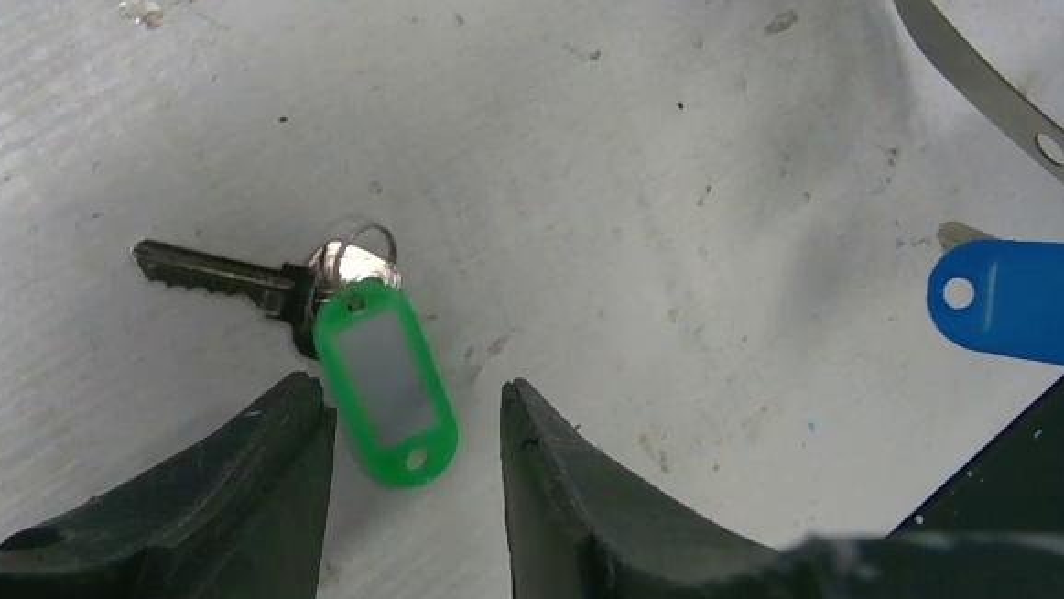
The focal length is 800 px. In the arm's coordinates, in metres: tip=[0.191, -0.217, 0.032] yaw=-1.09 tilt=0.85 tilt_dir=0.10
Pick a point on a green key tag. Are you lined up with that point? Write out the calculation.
Green key tag: pixel (369, 337)
Going straight down, the gripper lands at: (374, 369)
Error right in the image ≈ -0.001 m
Error up in the image ≈ 0.006 m
Image right, in the arm's axes = (cos(yaw), sin(yaw)) = (cos(-1.09), sin(-1.09)) = (0.462, -0.887)
Image up, in the arm's axes = (-sin(yaw), cos(yaw)) = (0.887, 0.462)
Move = error right × image right + error up × image up = -0.001 × (0.462, -0.887) + 0.006 × (0.887, 0.462) = (0.005, 0.004) m
Goal = tip + move = (0.191, -0.217) + (0.005, 0.004) = (0.196, -0.213) m
Distance to move = √(0.005² + 0.004²) = 0.006 m
Lined up (within 0.02 m)? 0.006 < 0.02, so yes
